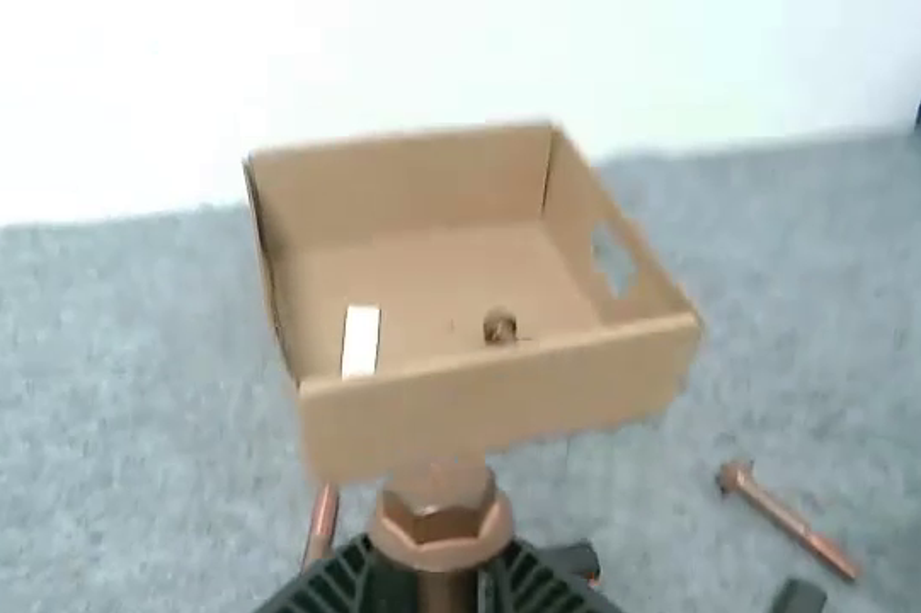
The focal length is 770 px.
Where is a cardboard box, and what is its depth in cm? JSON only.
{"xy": [438, 229], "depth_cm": 49.6}
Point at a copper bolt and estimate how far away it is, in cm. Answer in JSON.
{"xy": [736, 477], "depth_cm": 36.8}
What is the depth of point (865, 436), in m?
0.411
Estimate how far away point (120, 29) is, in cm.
41.6
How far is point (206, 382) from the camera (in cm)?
39.9
